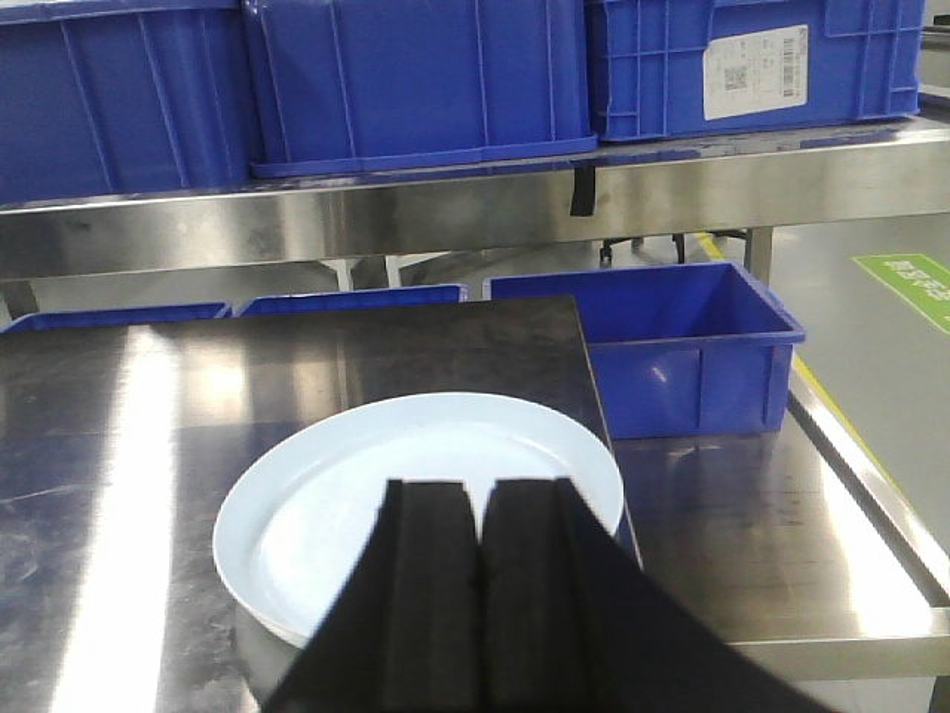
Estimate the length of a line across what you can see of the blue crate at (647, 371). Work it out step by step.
True size ~ 28.4 cm
Edges: (642, 267), (651, 435)
Apparent size = sqrt((651 - 642)**2 + (435 - 267)**2) = 168 px
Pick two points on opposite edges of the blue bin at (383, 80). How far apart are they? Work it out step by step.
True size ~ 32.7 cm
Edges: (256, 88), (585, 68)
Apparent size = sqrt((585 - 256)**2 + (88 - 68)**2) = 330 px
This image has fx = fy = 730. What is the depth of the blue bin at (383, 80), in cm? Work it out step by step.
Depth = focal length * true size / apparent size = 730 * 32.7 / 330 = 72.3 cm
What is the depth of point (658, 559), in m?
0.910
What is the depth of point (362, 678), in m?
0.074
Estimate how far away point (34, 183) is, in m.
0.668
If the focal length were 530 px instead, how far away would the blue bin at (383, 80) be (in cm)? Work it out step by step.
Depth = focal length * true size / apparent size = 530 * 32.7 / 330 = 52.5 cm
